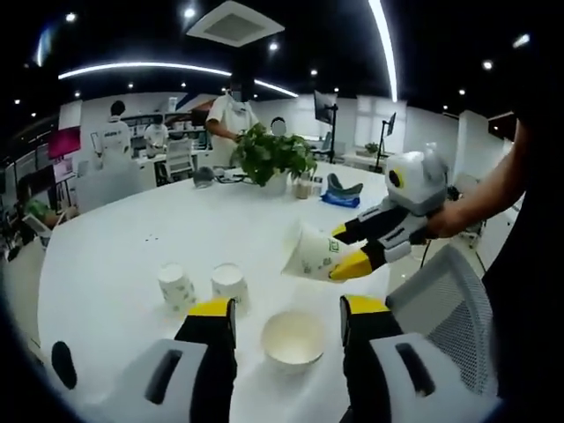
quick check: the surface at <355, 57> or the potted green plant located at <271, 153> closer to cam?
potted green plant located at <271, 153>
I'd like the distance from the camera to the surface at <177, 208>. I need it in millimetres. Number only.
685
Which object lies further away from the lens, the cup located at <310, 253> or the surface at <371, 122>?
surface at <371, 122>
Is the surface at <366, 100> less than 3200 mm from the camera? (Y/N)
N
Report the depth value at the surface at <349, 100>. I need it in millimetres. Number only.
4960
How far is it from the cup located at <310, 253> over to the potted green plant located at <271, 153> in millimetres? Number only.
643
